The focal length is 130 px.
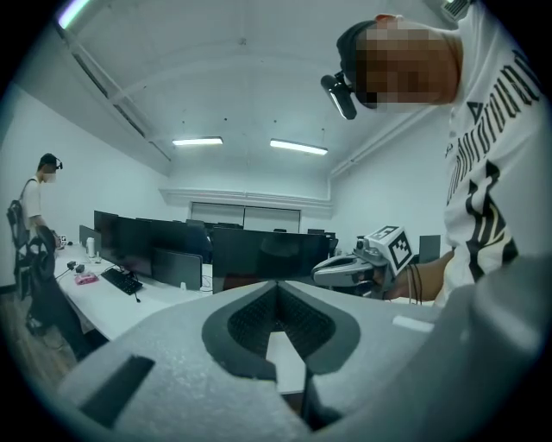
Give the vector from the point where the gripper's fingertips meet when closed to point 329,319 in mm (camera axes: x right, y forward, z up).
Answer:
(19, -56, 2)

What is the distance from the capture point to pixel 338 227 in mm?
3615

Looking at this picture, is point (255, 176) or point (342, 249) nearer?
point (342, 249)

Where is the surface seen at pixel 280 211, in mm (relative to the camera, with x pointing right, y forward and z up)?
(135, 4107, 226)

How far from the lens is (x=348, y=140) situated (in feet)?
8.627

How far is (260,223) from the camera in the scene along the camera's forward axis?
4026 mm

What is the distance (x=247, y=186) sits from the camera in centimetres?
366.4

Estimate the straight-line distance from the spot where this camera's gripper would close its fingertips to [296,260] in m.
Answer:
0.583

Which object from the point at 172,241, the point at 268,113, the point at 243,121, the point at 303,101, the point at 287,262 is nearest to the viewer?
the point at 287,262

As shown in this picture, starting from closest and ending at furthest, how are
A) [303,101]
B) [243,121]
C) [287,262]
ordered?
[287,262] → [303,101] → [243,121]

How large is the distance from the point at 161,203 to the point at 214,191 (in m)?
1.804

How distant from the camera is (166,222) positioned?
90.1cm

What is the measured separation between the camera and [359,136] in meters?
2.430

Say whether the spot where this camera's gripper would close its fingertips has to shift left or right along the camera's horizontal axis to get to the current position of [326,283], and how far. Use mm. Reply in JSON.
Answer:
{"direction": "right", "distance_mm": 77}

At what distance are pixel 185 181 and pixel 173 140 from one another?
5.259 feet

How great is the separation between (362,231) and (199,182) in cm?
459.3

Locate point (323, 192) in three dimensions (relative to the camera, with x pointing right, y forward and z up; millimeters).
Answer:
(1429, 3839, 830)

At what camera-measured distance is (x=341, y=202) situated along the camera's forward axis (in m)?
3.570

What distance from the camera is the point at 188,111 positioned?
78.23 inches

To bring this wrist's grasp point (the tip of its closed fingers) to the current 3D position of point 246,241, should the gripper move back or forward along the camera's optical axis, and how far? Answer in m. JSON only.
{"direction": "forward", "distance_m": 0.515}

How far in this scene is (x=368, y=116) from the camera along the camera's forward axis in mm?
1819

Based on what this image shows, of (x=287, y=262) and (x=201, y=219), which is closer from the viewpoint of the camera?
(x=287, y=262)

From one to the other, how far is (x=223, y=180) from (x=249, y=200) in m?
1.002

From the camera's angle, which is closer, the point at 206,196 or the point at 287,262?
the point at 287,262

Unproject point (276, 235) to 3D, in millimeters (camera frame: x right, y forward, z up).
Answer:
(0, 647, -81)

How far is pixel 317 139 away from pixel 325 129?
345 mm

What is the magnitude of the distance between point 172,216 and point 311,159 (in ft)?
15.362
